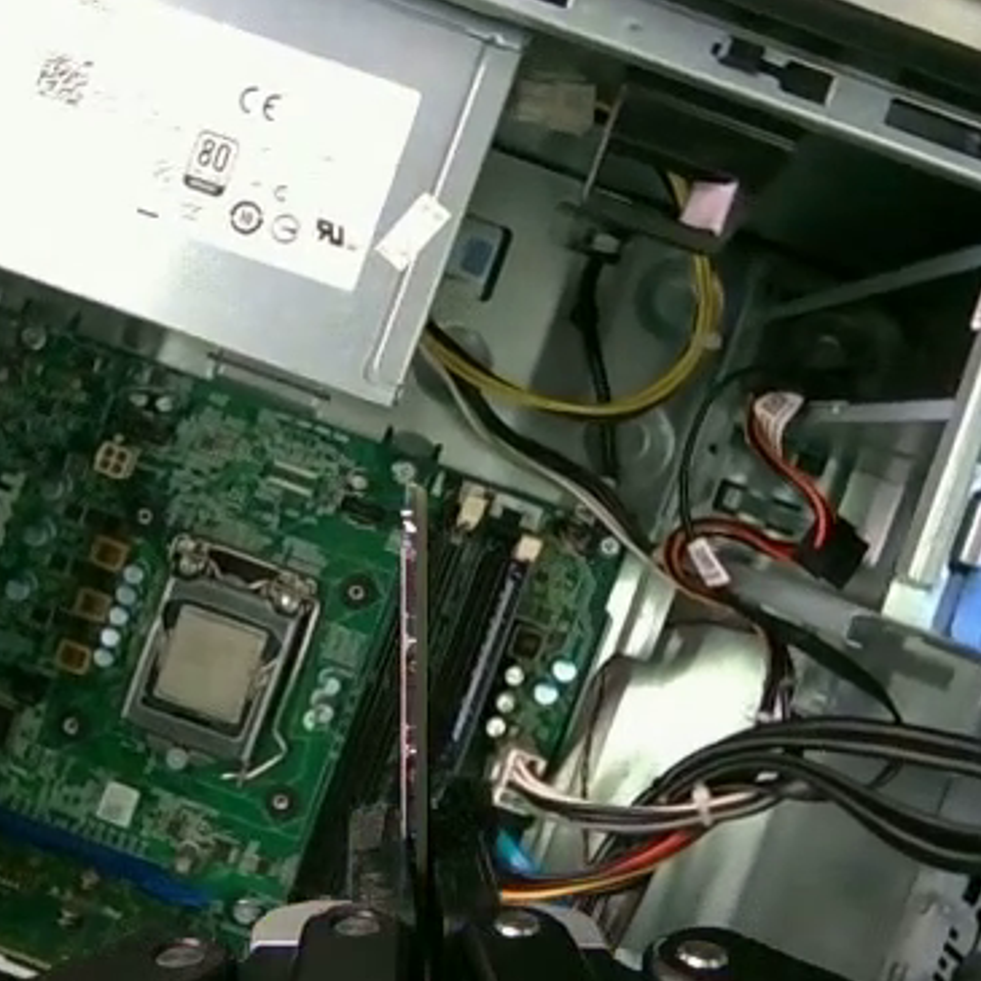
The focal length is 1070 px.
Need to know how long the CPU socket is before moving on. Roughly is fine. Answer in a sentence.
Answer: End to end, the CPU socket spans about 66 mm.
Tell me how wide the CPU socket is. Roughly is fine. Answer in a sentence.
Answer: Measured across, the CPU socket comes to 47 mm.
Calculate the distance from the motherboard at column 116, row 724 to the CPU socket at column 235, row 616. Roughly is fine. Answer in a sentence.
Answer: The 3D distance between the motherboard at column 116, row 724 and the CPU socket at column 235, row 616 comes to 55 mm.
